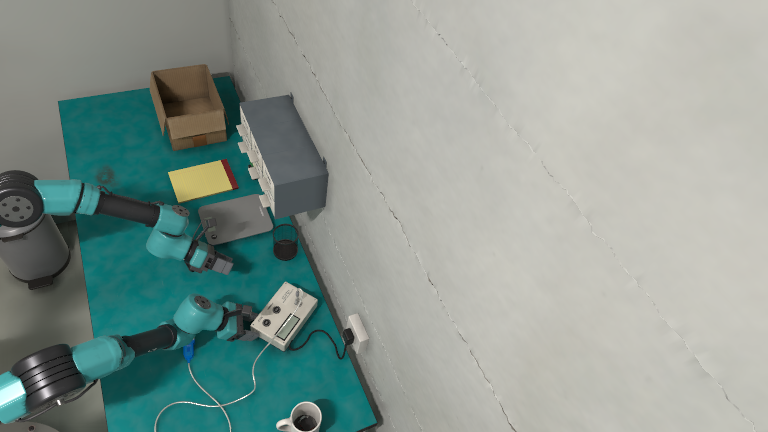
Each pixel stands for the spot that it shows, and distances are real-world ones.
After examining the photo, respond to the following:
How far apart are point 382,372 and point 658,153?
109.1cm

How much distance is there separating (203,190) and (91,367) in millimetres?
853

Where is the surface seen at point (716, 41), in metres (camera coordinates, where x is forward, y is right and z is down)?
(0.417, 0.259, -0.136)

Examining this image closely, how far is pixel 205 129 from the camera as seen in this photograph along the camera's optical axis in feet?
6.389

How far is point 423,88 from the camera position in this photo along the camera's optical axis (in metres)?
0.856

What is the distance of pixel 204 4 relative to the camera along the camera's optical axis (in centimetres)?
206.3

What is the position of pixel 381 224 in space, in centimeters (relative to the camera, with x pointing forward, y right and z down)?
(117.3, -0.5, 1.9)

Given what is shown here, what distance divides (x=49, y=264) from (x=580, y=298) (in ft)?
7.939

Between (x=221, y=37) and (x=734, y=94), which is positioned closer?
(x=734, y=94)

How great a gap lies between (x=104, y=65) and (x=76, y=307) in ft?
3.467

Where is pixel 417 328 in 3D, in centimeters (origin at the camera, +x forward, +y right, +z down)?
(113.1, 7.1, 23.8)

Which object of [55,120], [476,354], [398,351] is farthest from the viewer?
[55,120]

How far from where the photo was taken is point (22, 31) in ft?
6.110

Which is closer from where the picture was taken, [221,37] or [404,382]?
[404,382]

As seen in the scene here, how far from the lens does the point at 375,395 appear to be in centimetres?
155.6

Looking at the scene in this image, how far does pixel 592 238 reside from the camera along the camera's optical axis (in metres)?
0.593

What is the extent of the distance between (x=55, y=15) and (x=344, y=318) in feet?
4.788

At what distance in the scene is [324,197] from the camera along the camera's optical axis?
4.957ft

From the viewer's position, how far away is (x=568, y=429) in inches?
28.49

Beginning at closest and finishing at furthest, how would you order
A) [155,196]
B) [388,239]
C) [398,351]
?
[388,239]
[398,351]
[155,196]

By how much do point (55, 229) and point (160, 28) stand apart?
1003 millimetres

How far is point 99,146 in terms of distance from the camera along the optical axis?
1.948m

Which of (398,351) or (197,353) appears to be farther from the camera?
(197,353)
